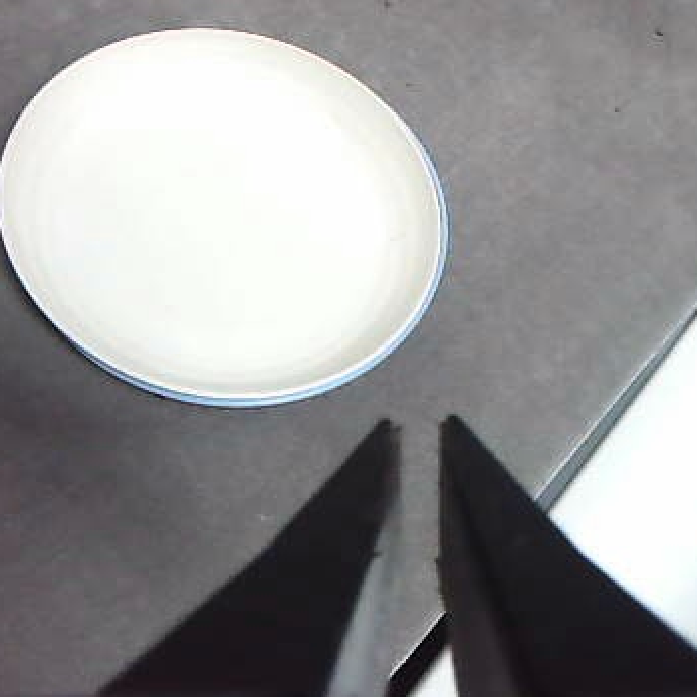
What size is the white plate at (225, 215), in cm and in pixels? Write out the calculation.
True size ~ 21.8 cm
Opposite edges: (6, 146), (434, 289)
Apparent size = sqrt((434 - 6)**2 + (289 - 146)**2) = 451 px
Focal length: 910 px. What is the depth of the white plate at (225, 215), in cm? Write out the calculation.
Depth = focal length * true size / apparent size = 910 * 21.8 / 451 = 44.0 cm
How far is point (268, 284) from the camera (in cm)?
44.0
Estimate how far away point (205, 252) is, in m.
0.442
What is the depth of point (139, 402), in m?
0.402
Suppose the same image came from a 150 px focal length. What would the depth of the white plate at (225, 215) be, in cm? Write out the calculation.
Depth = focal length * true size / apparent size = 150 * 21.8 / 451 = 7.3 cm
